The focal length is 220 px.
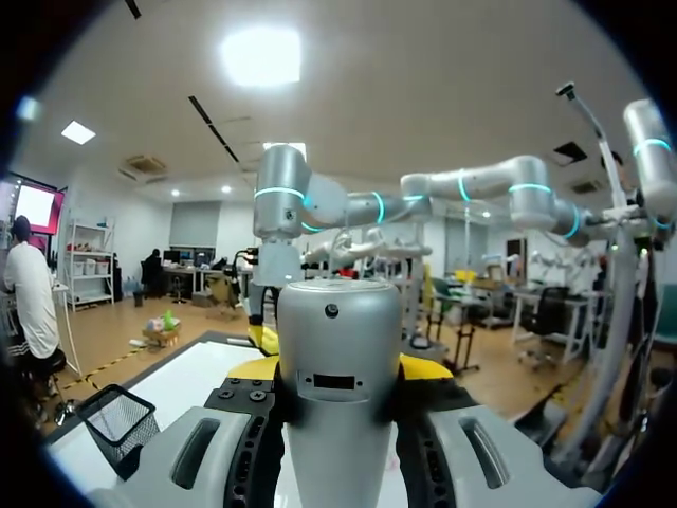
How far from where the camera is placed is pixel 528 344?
2209mm

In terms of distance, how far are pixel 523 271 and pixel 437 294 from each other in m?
3.345

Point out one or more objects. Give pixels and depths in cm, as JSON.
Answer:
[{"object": "probe", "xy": [339, 339], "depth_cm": 7.2}]

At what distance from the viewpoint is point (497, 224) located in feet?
14.237

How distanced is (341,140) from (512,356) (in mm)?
3529

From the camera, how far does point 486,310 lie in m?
3.546

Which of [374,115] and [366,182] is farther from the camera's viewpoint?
[366,182]

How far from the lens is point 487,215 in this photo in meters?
4.248

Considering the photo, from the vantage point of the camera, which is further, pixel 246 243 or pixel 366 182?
pixel 246 243

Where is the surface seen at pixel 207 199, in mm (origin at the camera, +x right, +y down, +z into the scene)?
(-3300, -1516, 4569)

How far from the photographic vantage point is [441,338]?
284.5 cm

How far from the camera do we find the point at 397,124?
2217 millimetres

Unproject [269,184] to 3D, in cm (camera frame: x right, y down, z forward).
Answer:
(-13.9, -14.4, 38.4)

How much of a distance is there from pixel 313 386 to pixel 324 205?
42.9 centimetres

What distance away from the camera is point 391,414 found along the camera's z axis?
0.078 meters

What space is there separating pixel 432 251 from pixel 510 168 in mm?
1637

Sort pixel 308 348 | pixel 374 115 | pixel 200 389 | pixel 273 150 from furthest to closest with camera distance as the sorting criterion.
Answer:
pixel 374 115 > pixel 273 150 > pixel 200 389 > pixel 308 348

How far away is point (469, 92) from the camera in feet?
4.602
